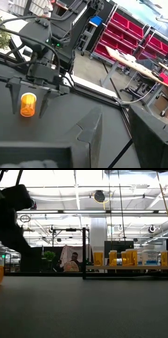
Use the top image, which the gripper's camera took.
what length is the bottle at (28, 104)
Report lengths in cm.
7.5cm.
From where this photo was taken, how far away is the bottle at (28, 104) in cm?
44.1cm.
